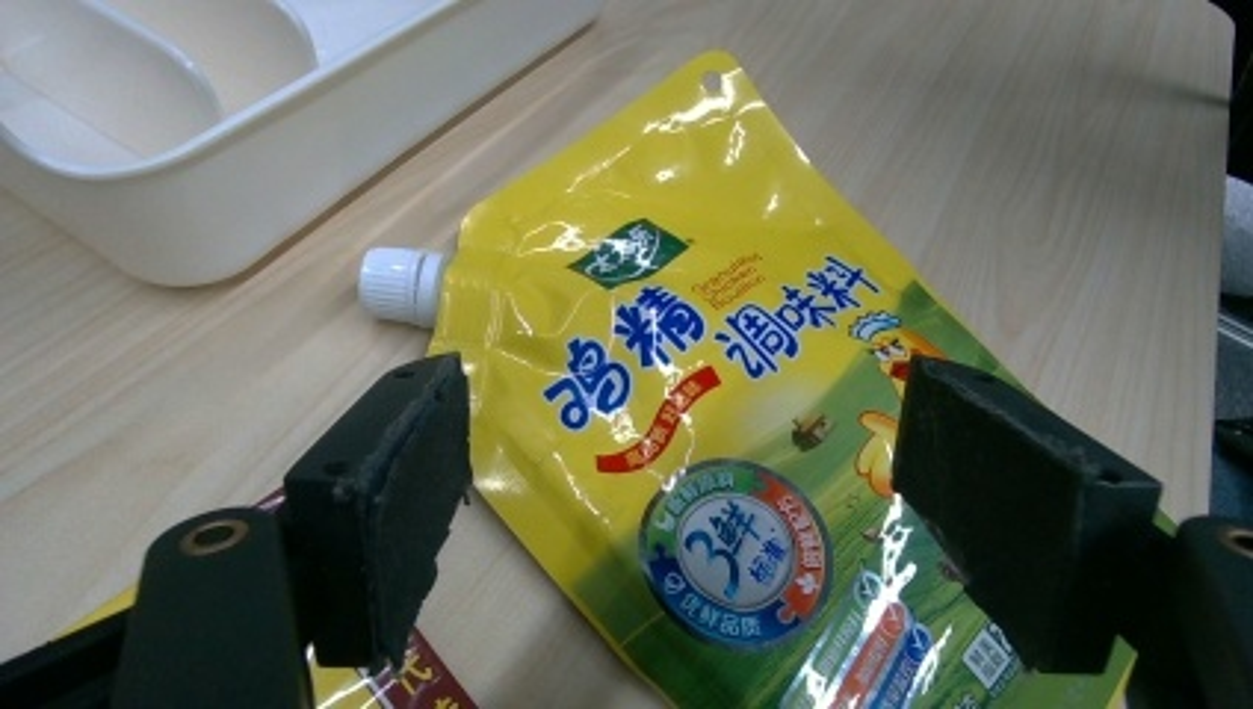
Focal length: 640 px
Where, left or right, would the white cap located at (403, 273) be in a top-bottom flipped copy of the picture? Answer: left
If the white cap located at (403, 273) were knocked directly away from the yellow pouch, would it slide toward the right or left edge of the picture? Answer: left
